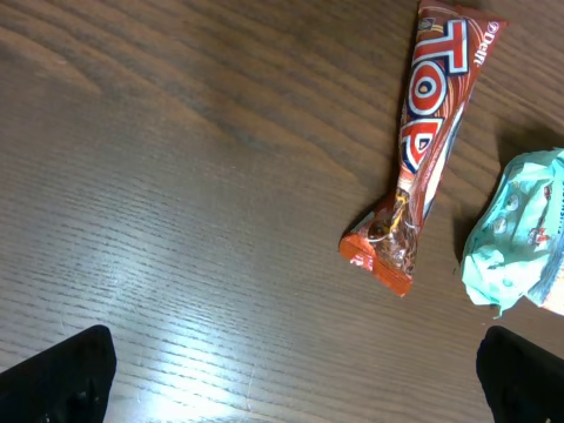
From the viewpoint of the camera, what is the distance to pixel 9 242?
0.221 m

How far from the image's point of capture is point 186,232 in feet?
0.771

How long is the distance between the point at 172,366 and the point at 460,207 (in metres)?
0.222

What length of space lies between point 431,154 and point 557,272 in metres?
0.123

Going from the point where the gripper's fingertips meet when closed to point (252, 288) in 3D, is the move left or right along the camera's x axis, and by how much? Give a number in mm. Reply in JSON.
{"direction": "left", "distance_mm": 22}

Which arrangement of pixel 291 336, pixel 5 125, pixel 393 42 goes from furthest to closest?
1. pixel 291 336
2. pixel 393 42
3. pixel 5 125

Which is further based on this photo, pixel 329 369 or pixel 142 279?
pixel 329 369

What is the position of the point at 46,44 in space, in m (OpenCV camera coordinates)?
(-0.123, -0.088, 0.203)

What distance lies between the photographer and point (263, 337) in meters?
0.258

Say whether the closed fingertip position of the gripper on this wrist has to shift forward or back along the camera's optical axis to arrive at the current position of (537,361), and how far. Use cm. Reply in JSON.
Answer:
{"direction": "back", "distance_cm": 2.4}

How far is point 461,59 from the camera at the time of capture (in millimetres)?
206

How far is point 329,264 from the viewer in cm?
25.4

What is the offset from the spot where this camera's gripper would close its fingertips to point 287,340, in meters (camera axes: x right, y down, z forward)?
(0.001, 0.054, 0.166)

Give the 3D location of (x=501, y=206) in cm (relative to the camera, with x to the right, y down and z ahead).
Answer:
(14.6, -0.3, 24.7)

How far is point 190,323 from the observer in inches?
9.76

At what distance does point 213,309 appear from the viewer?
0.248 m

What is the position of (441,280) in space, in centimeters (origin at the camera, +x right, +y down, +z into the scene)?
(11.5, 5.0, 27.0)

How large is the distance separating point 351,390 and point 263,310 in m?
0.095

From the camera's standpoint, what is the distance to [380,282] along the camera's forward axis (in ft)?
0.862

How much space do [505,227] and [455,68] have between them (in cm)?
10.7

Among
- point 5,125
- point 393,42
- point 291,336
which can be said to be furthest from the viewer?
point 291,336

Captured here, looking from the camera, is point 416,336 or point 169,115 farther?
point 416,336

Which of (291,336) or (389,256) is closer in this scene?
(389,256)

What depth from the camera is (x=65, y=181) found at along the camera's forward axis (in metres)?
0.219

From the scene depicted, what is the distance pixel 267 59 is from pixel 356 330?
0.189 m

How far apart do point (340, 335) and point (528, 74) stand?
0.717 feet

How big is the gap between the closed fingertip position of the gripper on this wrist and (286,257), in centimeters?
15.3
